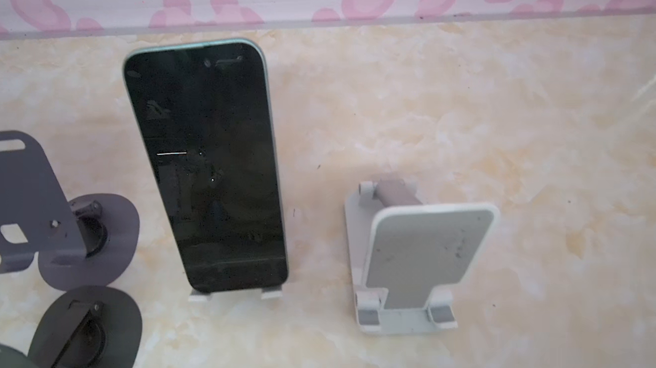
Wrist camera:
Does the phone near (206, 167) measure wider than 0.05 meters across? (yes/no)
Yes.
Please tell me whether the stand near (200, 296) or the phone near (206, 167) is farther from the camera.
stand
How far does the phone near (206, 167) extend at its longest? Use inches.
5.7
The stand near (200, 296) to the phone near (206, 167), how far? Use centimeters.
9.1
